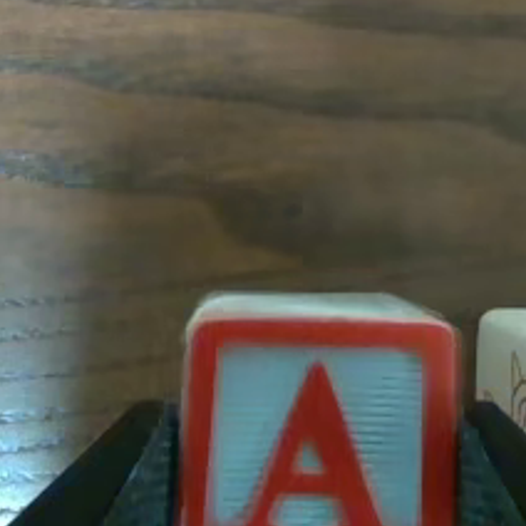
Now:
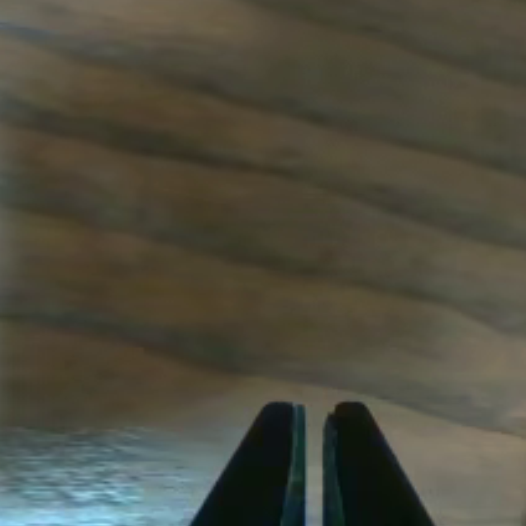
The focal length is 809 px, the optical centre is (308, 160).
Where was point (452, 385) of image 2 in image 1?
[82, 155]
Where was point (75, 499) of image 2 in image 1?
out of view
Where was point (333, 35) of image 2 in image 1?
out of view
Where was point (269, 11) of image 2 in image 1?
out of view
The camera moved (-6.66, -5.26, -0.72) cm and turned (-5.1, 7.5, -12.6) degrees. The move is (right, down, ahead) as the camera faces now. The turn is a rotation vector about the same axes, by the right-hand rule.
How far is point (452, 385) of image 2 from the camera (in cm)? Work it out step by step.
Match in image 1: (82, 155)
Lens distortion: small
With the camera's turn undone = (82, 155) rotated by (5.1, -7.5, 12.6) degrees = (-23, 17)
Parallax in x = -23 - 452 = -475 px
Pixels from centre = -23 - 308 = -331 px
Depth = (focal length × move right - pixels from centre × move ahead) / parallax = (809 × (-6.66) - (-331) × (-0.72)) / (-475) = (-5387.94 - 238.32) / (-475) = -5626.26 / (-475) = 11.8 cm
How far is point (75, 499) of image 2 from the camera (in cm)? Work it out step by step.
Match in image 1: out of view, so can't triangulate
Depth by eye ≈ 10.6 cm
